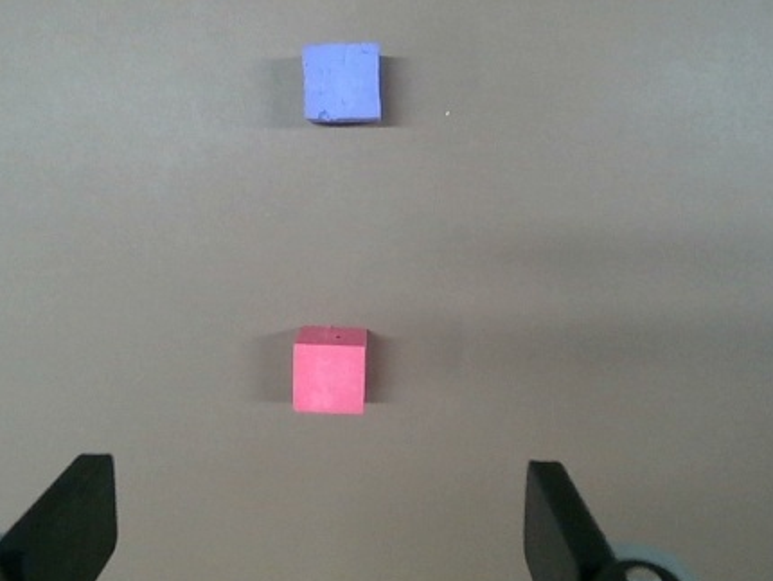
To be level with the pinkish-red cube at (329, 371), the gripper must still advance 41.2cm.
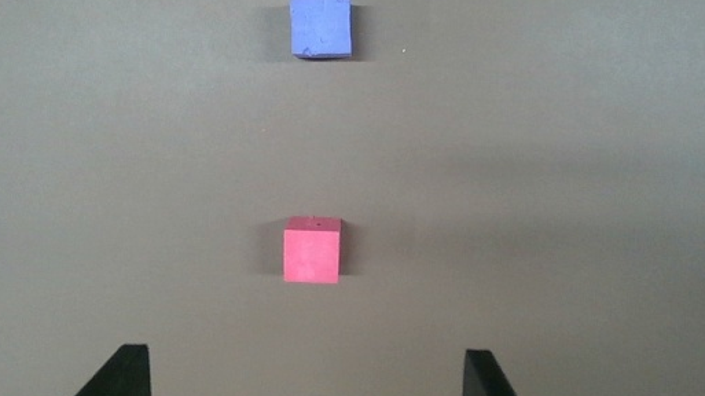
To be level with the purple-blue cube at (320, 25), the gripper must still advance 39.3cm.
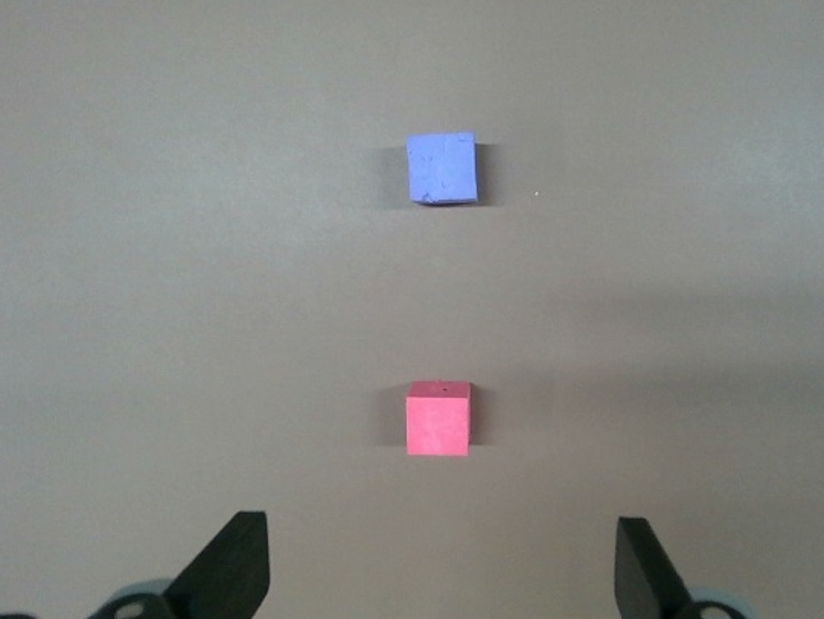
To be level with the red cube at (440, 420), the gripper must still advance 40.5cm.
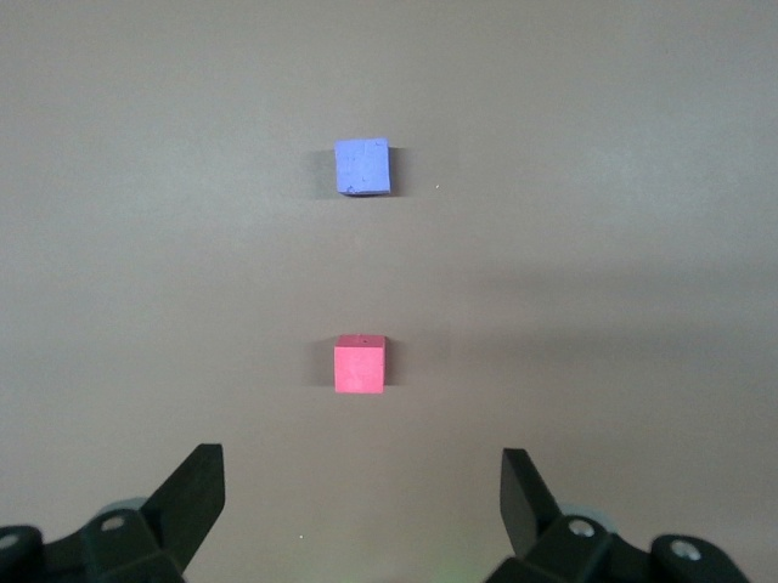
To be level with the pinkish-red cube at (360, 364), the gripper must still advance 41.2cm.
